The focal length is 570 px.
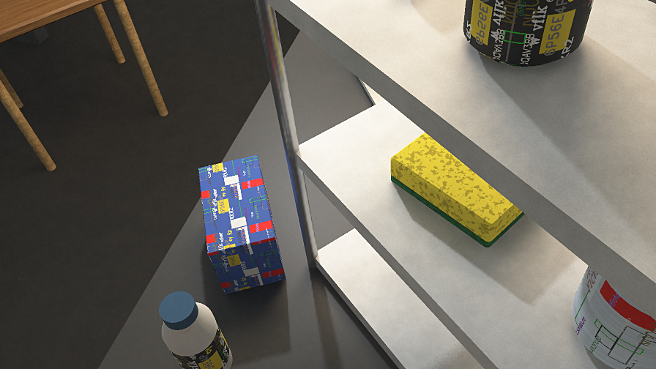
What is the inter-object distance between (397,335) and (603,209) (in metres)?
0.347

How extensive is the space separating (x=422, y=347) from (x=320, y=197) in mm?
230

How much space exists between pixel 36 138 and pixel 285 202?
1.260 m

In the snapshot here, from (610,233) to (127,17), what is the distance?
5.276 ft

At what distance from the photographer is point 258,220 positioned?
0.576 m

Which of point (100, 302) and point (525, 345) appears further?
point (100, 302)

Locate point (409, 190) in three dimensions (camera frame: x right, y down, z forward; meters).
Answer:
(0.064, 0.005, 0.446)

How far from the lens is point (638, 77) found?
0.908ft

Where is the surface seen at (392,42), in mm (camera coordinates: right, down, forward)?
(36, -78, 314)

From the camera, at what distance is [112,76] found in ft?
6.688

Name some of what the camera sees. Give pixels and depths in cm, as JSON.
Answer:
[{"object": "box", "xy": [239, 225], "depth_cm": 57.4}, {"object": "bottle", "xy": [192, 333], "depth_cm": 48.5}]

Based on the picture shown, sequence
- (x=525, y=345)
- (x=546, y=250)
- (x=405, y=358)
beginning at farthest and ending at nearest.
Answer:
(x=405, y=358) → (x=546, y=250) → (x=525, y=345)

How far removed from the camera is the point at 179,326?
1.557ft

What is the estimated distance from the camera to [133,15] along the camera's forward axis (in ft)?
7.559

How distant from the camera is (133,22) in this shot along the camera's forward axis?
2.267 m

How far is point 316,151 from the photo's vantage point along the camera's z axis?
49.0cm

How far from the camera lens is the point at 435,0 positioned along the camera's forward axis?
0.338 metres

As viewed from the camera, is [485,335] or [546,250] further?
[546,250]
